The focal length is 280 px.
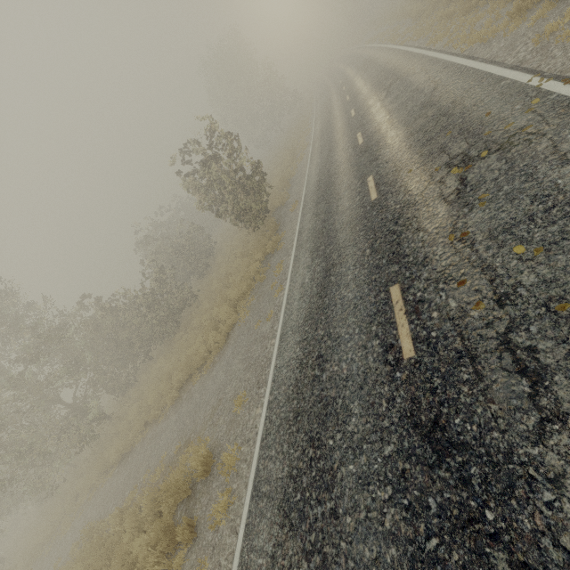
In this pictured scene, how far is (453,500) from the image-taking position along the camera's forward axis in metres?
2.75

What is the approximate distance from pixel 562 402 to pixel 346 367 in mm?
2794

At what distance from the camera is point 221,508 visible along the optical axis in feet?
18.3

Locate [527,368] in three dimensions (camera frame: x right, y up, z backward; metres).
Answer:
(2.47, -0.85, -2.91)

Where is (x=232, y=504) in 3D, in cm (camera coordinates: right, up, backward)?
(-103, -428, -555)

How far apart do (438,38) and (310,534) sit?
16.7 metres

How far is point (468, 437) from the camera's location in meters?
2.96

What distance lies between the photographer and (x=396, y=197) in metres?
6.84

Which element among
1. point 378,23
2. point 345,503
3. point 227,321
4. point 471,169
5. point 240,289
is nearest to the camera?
point 345,503

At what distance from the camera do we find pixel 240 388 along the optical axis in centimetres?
811

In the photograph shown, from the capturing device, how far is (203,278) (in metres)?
23.7

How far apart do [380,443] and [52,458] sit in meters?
21.3

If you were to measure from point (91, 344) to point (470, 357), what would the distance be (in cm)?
2348

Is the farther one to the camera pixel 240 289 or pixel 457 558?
pixel 240 289

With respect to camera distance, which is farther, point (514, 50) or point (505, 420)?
point (514, 50)

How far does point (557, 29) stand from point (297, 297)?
8.34 m

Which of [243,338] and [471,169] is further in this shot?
[243,338]

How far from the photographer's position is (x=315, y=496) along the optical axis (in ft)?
13.1

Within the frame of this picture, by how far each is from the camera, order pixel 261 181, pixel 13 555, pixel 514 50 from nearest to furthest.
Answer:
pixel 514 50
pixel 261 181
pixel 13 555

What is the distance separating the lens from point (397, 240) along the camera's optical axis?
5836mm

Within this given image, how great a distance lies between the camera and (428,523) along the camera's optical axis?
280cm

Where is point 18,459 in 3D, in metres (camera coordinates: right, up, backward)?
(-13.02, -8.50, -13.91)

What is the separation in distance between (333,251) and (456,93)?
536 centimetres
